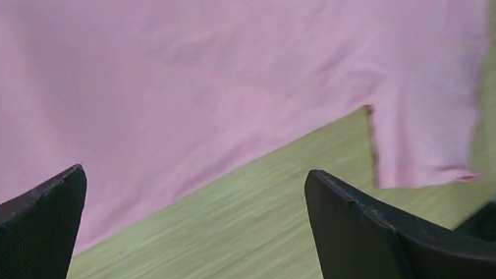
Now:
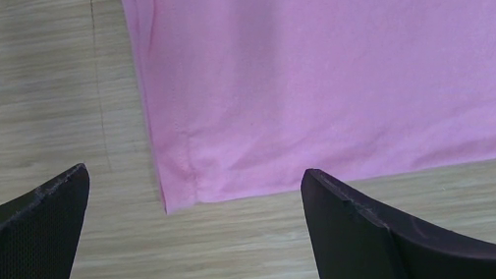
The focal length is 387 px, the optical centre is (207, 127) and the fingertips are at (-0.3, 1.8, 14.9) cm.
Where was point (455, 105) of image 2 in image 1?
[186, 147]
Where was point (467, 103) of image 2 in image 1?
[193, 143]
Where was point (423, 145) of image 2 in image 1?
[176, 181]
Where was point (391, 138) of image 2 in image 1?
[150, 183]
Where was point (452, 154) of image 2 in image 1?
[197, 181]
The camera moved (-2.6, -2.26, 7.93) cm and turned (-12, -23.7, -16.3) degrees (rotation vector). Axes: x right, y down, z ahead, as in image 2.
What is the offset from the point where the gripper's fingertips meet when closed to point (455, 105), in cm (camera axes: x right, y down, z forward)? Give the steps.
In image 1: (186, 147)
Lens distortion: small
With the camera's turn undone = (186, 147) rotated by (12, 23.7, 16.3) degrees = (358, 81)
Shift in x = 358 - 455 = -97 px
Pixels from centre = 358 - 207 = 151 px
Depth = (focal length * move right - pixels from centre * move ahead) / shift = (387 * (-2.6) - 151 * 7.93) / (-97) = (-1006.2 - 1197.43) / (-97) = -2203.63 / (-97) = 22.7 cm
Right of the camera: about 14.7 cm
Down from the camera: about -1.3 cm
Offset = (right, down, depth) - fingertips = (14.7, -1.3, 22.7) - (-0.3, 1.8, 14.9) = (15.0, -3.1, 7.8) cm
Between the fingers? no
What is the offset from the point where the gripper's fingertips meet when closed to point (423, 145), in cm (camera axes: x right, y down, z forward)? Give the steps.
In image 1: (176, 181)
Lens distortion: small
With the camera's turn undone = (176, 181) rotated by (12, 23.7, 16.3) degrees = (336, 113)
Shift in x = 336 - 423 = -87 px
Pixels from centre = 336 - 207 = 129 px
Depth = (focal length * move right - pixels from centre * move ahead) / shift = (387 * (-2.6) - 129 * 7.93) / (-87) = (-1006.2 - 1022.97) / (-87) = -2029.17 / (-87) = 23.3 cm
Right of the camera: about 13.2 cm
Down from the camera: about 1.1 cm
Offset = (right, down, depth) - fingertips = (13.2, 1.1, 23.3) - (-0.3, 1.8, 14.9) = (13.5, -0.7, 8.4) cm
Between the fingers? no
